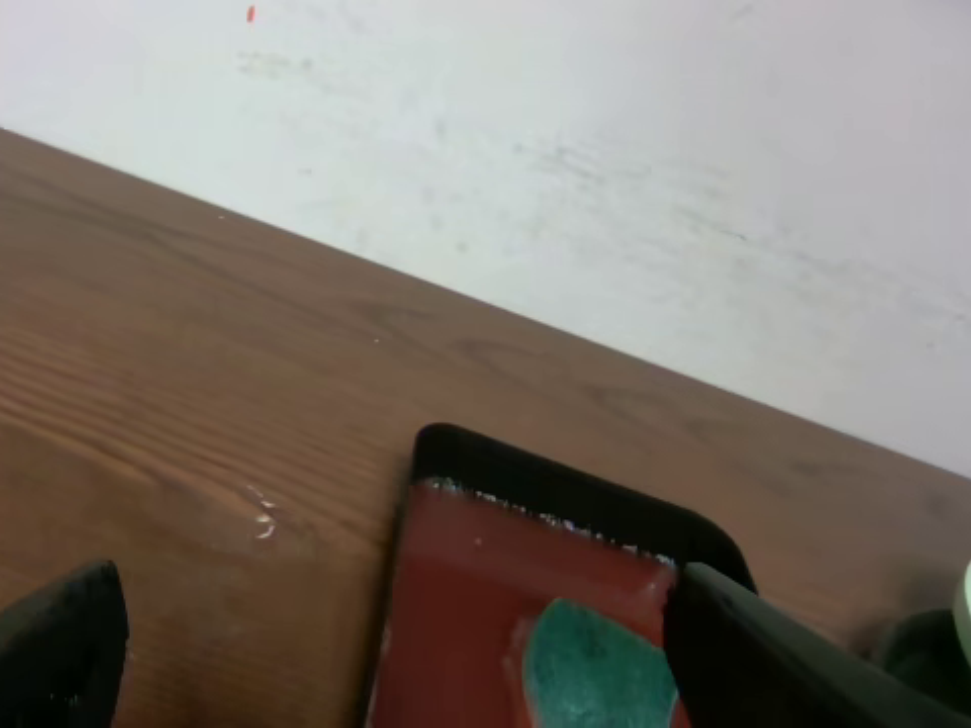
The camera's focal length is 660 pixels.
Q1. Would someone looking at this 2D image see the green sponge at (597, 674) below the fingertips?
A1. yes

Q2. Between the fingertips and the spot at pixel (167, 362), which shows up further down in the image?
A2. the fingertips

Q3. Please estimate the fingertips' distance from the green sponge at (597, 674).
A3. 21.3 cm

